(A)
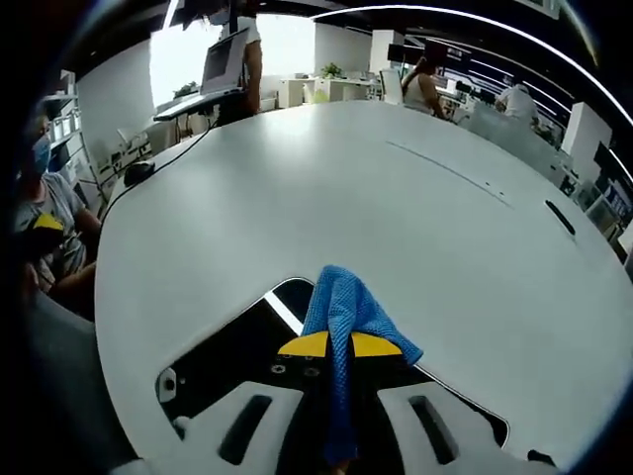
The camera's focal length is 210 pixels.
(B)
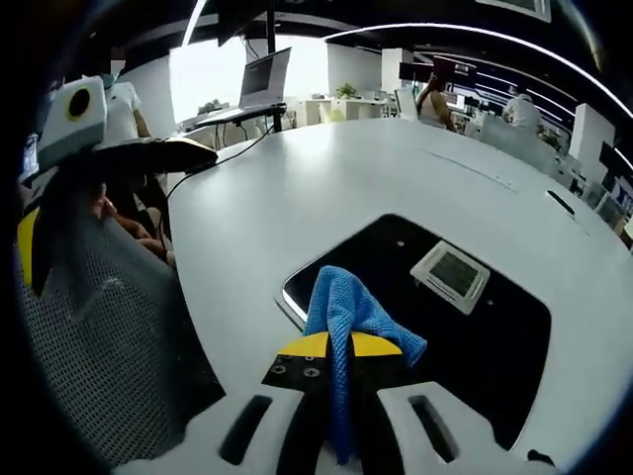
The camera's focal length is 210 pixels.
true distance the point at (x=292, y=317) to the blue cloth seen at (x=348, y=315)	5 centimetres
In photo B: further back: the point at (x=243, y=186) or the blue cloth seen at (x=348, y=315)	The point at (x=243, y=186)
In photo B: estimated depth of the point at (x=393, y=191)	29 centimetres
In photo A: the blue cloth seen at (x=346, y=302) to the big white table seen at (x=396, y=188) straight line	19 centimetres
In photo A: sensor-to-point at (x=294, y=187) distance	25 centimetres
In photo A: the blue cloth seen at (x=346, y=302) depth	11 centimetres
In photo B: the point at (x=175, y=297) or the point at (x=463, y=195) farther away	The point at (x=463, y=195)
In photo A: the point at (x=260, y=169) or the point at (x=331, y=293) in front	The point at (x=331, y=293)
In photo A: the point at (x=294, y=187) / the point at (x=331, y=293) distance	17 centimetres
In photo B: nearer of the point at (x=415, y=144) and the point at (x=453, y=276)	The point at (x=453, y=276)
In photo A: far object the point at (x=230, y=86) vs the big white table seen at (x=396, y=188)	The point at (x=230, y=86)
